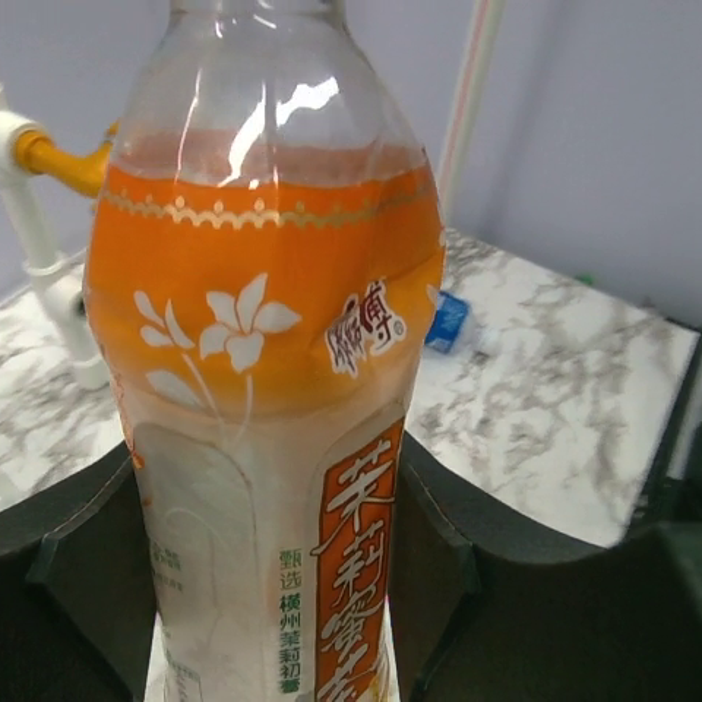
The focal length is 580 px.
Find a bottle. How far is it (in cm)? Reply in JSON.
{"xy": [269, 293], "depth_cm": 7.7}
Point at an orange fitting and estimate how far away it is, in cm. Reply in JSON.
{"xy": [50, 151], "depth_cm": 37.5}
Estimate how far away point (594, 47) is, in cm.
64.0
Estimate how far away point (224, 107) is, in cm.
7.7
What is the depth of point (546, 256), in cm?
83.2
